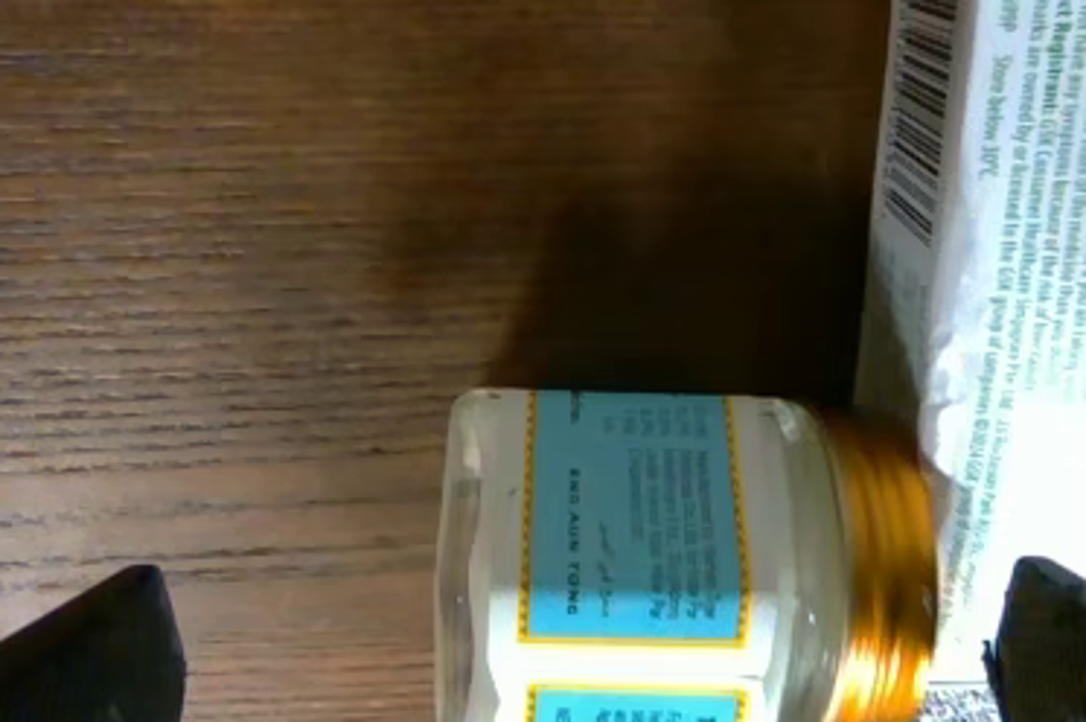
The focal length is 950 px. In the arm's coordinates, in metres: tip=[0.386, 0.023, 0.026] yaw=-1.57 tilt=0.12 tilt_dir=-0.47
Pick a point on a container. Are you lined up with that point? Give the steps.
Container: pixel (688, 615)
Where the gripper would land: (589, 613)
Error right in the picture ≈ 0.010 m
Error up in the picture ≈ 0.002 m
Picture right, in the arm's axes = (cos(yaw), sin(yaw)) = (cos(-1.57), sin(-1.57)) = (0.001, -1.000)
Picture up, in the arm's axes = (-sin(yaw), cos(yaw)) = (1.000, 0.001)
Move = error right * picture right + error up * picture up = 0.010 * (0.001, -1.000) + 0.002 * (1.000, 0.001) = (0.002, -0.010) m
Target = tip + move = (0.386, 0.023) + (0.002, -0.010) = (0.388, 0.013) m
Length of the move = sqrt(0.002^2 + (-0.010)^2) = 0.010 m
Lined up (within 0.02 m)? 0.010 < 0.02, so yes
